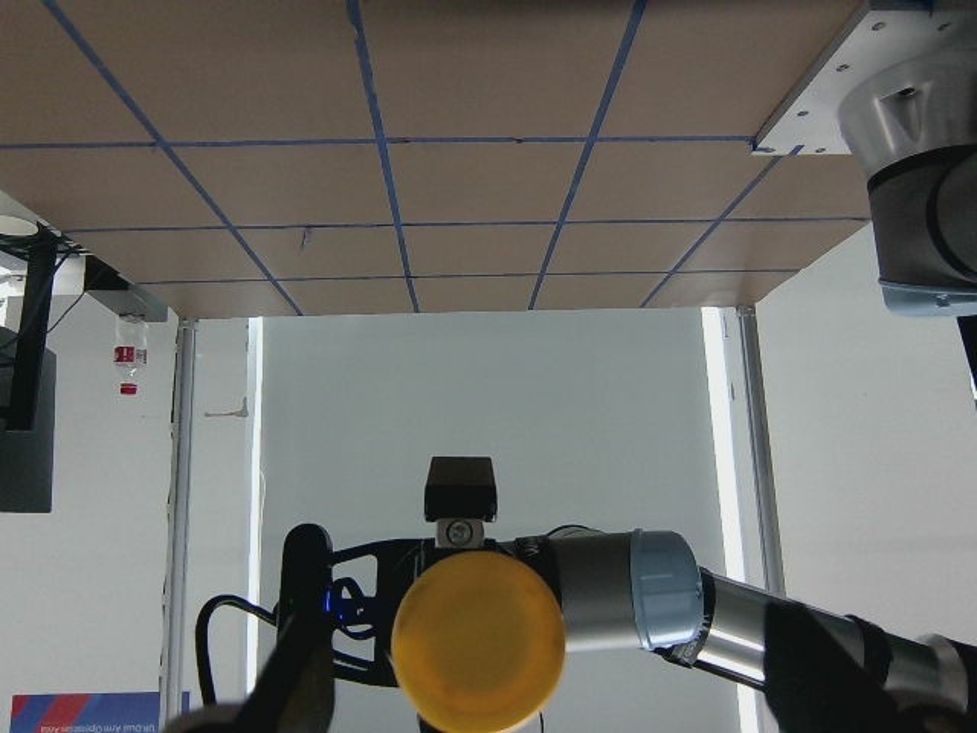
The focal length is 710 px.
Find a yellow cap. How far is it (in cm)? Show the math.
Pixel: (480, 637)
Edge pixels: (393, 642), (564, 642)
Apparent size = 564 - 393 = 171 px
Physical size ≈ 4.1 cm
Distance from the camera = focal length · physical size / apparent size = 710 · 4.1 / 171 = 17.0 cm
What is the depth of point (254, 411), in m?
2.488
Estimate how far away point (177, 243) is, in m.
1.071
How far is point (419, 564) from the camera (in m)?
0.320
